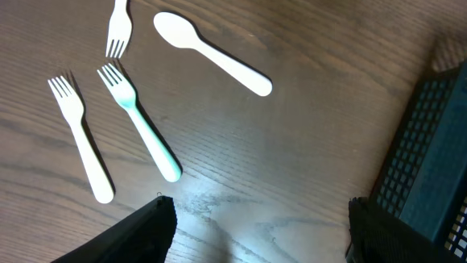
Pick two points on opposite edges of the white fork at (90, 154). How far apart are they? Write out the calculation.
Real span ~ 16.4 cm
Endpoints: (59, 77), (109, 201)
Span in the image = sqrt((109 - 59)**2 + (201 - 77)**2) = 134 px
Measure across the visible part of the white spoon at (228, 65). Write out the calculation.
Real span ~ 16.4 cm
Endpoints: (155, 16), (269, 92)
Span in the image = sqrt((269 - 155)**2 + (92 - 16)**2) = 137 px
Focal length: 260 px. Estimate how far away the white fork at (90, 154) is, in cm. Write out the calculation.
Distance = focal length * real span / span in the image = 260 * 16.4 / 134 = 31.8 cm
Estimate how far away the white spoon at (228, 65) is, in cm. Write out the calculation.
Distance = focal length * real span / span in the image = 260 * 16.4 / 137 = 31.1 cm
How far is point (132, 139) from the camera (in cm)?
32.4
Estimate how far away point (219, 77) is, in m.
0.322
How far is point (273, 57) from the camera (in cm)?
32.2
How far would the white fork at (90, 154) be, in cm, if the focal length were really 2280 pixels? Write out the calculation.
Distance = focal length * real span / span in the image = 2280 * 16.4 / 134 = 279.0 cm
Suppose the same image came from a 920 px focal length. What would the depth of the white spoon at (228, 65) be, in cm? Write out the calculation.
Distance = focal length * real span / span in the image = 920 * 16.4 / 137 = 110.1 cm
